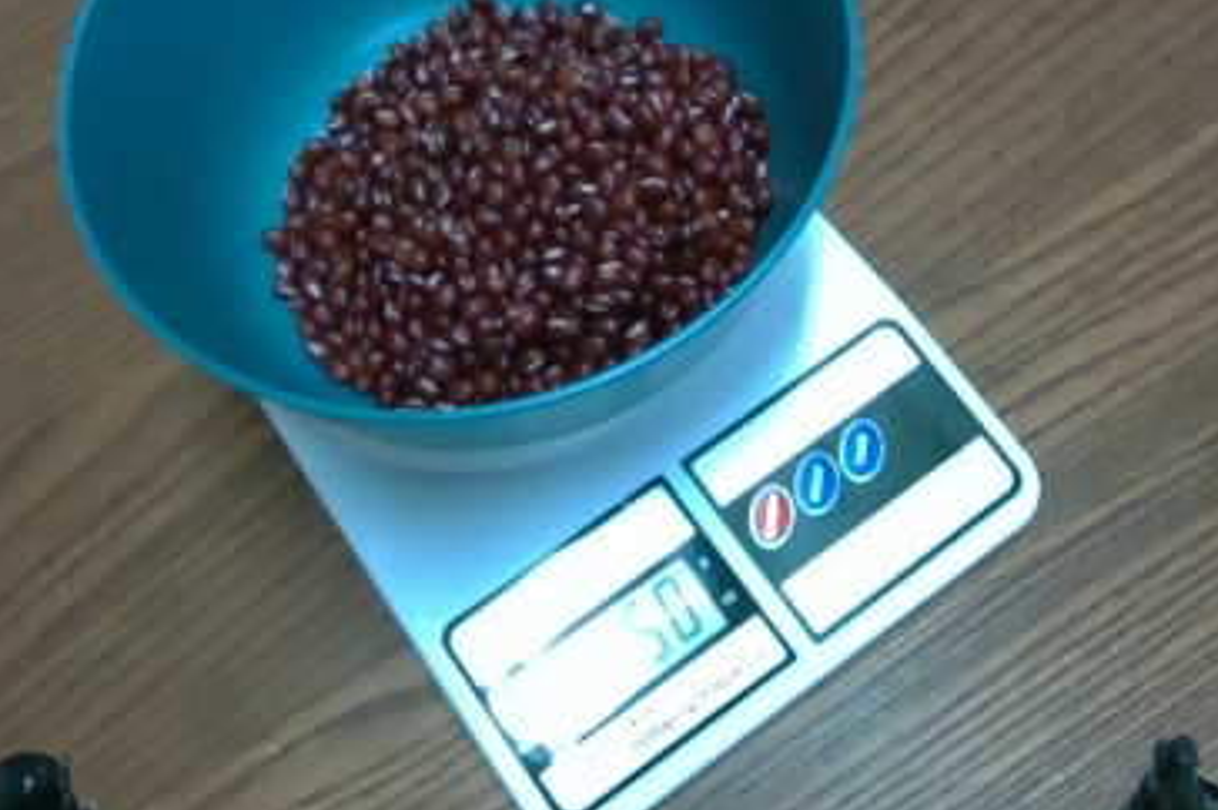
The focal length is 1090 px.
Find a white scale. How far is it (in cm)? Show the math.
Pixel: (644, 577)
Edges: (412, 640), (905, 311)
Size in pixels = √((905 - 412)² + (640 - 311)²) = 593 px
Actual size ≈ 15.0 cm
Distance from the camera = focal length · actual size / size in pixels = 1090 · 15.0 / 593 = 27.6 cm
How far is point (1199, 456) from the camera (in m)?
0.285
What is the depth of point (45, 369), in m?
0.323
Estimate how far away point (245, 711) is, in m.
0.282
